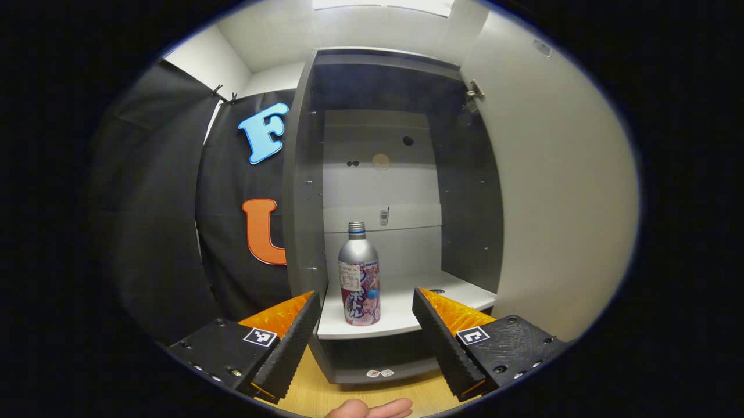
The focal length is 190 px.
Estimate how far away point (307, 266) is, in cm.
24.9
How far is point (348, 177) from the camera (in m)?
0.498
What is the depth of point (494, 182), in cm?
29.4
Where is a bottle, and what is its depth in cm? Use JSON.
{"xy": [357, 254], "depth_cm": 24.8}
